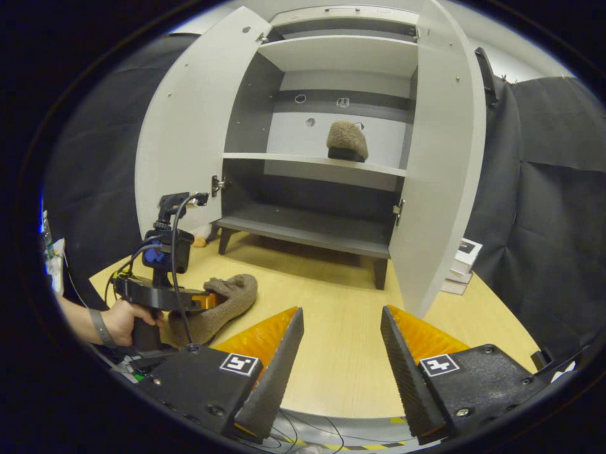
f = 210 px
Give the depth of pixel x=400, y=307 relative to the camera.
I'd say 14.5 in.
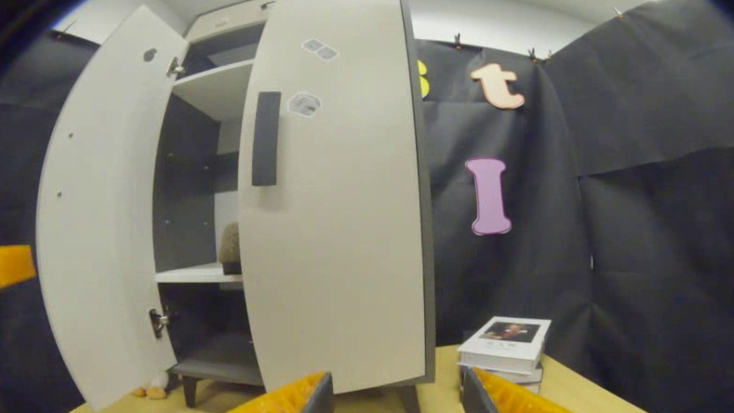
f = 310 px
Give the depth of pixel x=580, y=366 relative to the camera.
I'd say 31.2 in.
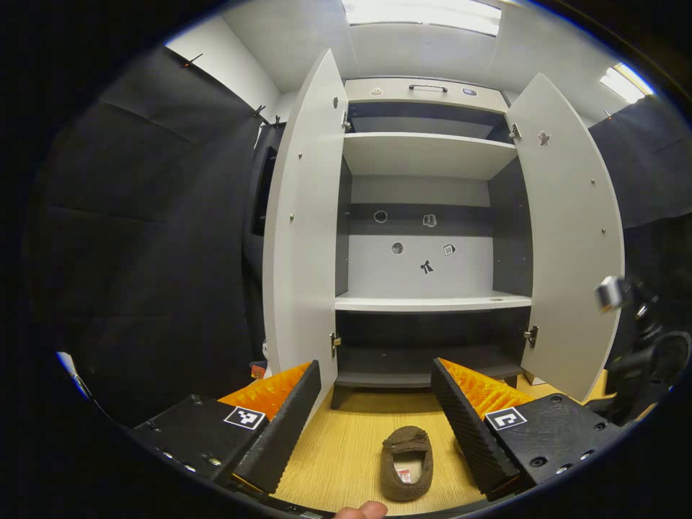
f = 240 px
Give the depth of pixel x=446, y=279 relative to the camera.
I'd say 27.7 in.
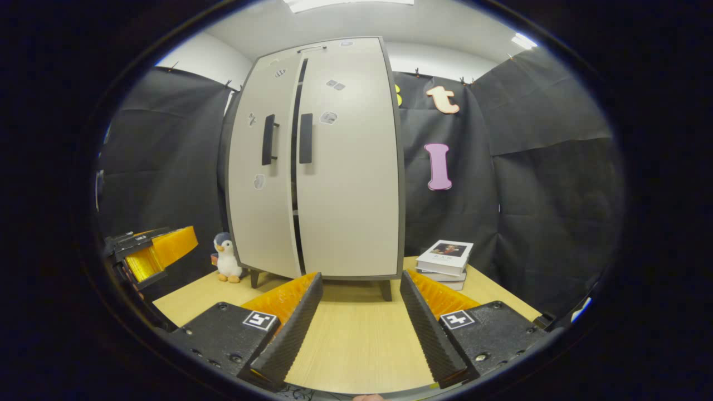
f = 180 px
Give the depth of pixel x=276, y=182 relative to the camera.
I'd say 14.1 in.
